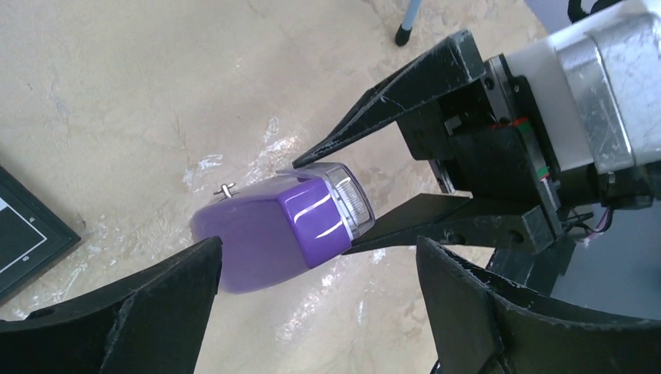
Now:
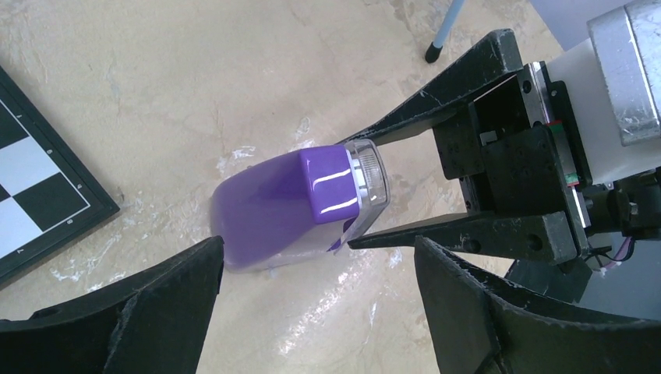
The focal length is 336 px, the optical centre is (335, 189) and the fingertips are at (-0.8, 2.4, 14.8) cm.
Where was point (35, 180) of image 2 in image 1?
out of view
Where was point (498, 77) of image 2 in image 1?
[462, 85]
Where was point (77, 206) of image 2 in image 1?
[32, 241]
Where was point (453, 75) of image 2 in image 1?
[414, 80]
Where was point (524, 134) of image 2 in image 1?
[493, 132]
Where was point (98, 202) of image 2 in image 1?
[55, 234]
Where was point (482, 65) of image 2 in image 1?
[444, 72]
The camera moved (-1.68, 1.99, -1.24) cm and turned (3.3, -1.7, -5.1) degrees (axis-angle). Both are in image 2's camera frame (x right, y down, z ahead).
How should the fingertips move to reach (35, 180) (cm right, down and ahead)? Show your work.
Match in image 1: out of view, so can't triangulate
Depth by eye ≈ 26.3 cm
Right of the camera ≈ -23.9 cm
Down from the camera ≈ -0.8 cm
From the fingertips = (right, down, depth) − fingertips = (-23.9, -0.8, 26.3) − (-0.8, 2.4, 14.8) = (-23.1, -3.2, 11.5) cm
Between the fingers? no
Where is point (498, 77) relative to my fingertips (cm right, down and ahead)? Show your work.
Match in image 1: (462, 85)
Lens distortion: small
Without the rotation = (462, 85) rotated by (-3.3, 1.7, 5.1) degrees = (479, 117)
Disparity in y = 117 − 77 = 40 px
Pixels from centre = 117 − 189 = -72 px
Depth = (focal length × move down − pixels from centre × move ahead) ÷ disparity = (336 × 1.99 − (-72) × (-1.24)) ÷ 40 = (668.64 − 89.28) ÷ 40 = 579.36 ÷ 40 = 14.5 cm
Right of the camera = (x − centre x) × depth ÷ focal length = (498 − 335) × 14.5 ÷ 336 = 7.0 cm
Down from the camera = (y − centre y) × depth ÷ focal length = (77 − 189) × 14.5 ÷ 336 = -4.8 cm
From the fingertips = (right, down, depth) − fingertips = (7.0, -4.8, 14.5) − (-0.8, 2.4, 14.8) = (7.8, -7.2, -0.3) cm
Between the fingers? no
